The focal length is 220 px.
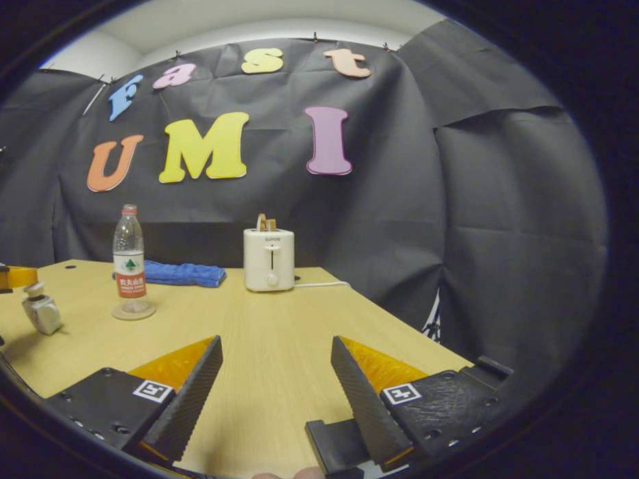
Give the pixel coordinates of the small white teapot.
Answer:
[41, 315]

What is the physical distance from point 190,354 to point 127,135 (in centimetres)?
111.4

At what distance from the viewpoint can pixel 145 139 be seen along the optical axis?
61.3 centimetres

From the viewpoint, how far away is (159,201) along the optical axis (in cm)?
63.0

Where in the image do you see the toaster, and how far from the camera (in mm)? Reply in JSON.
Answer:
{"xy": [269, 259], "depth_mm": 508}

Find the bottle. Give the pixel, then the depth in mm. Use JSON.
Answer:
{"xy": [129, 266], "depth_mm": 274}

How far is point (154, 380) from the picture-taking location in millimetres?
60

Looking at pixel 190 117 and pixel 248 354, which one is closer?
pixel 248 354

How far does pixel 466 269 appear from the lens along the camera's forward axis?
0.607 meters

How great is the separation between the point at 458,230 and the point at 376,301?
0.407 m

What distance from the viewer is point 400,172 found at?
0.715m

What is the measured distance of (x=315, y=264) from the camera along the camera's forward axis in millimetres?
764

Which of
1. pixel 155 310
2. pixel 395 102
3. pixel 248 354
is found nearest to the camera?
pixel 248 354

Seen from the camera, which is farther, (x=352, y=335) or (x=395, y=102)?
(x=395, y=102)

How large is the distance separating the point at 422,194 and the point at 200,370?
2.663ft

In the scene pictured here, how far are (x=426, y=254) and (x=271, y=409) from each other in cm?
73.5

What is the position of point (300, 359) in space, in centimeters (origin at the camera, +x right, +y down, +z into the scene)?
(-1.9, 17.9, 24.8)

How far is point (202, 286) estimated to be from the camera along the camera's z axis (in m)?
0.520

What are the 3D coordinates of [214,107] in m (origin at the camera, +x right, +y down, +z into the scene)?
(-0.396, -0.623, 0.664)

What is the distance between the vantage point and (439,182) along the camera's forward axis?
0.703 m
